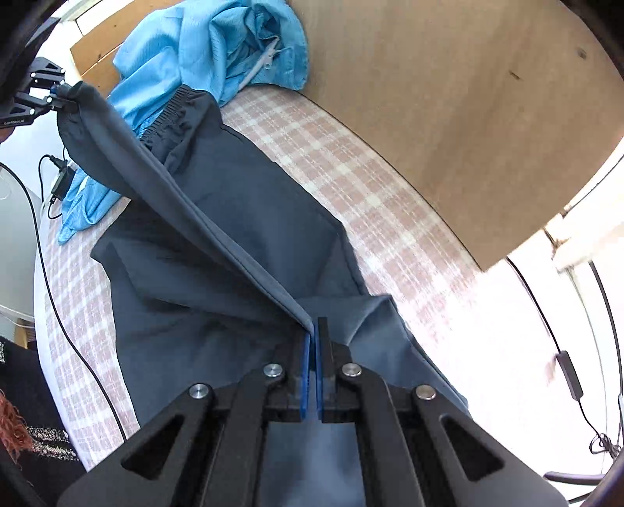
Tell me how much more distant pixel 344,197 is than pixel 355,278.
3.9 centimetres.
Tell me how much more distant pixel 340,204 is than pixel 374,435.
17.8 centimetres.
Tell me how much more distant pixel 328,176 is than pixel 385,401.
17.7 centimetres.
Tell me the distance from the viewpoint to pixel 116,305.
18.1 centimetres.
